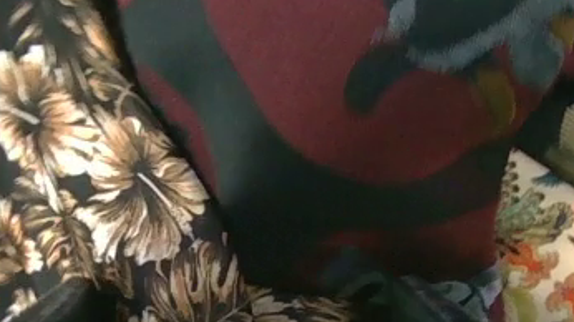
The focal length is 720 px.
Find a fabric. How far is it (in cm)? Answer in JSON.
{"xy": [405, 4], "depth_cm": 9.9}
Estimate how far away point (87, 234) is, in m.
0.128
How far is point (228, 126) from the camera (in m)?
0.113
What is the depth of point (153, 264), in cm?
12.4
